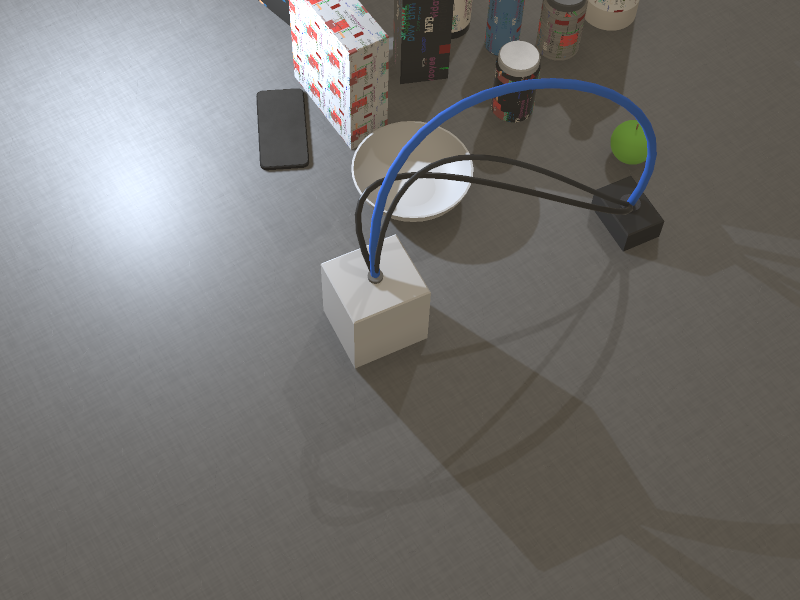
- Which is at a greater distance from the camera, the surface at x=620, y=23 or the box @ x=342, y=64?
= surface at x=620, y=23
- What's the distance from my viewpoint to the bowl @ x=424, y=191? Measure in meters. Digits only.
= 1.78
- Work out how far the surface at x=13, y=383 is from the camera's viewpoint. Measure in meters. Digits only.
= 1.61
